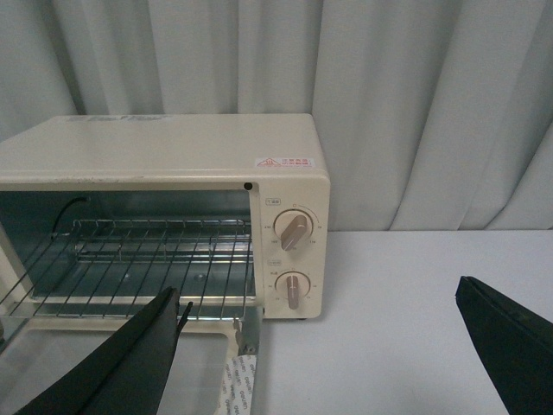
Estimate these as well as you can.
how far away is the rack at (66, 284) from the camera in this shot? 42.2 cm
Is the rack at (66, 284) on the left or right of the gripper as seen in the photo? left
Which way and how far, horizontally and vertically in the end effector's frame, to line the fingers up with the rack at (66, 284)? 27.0 cm to the left / 22.0 cm down
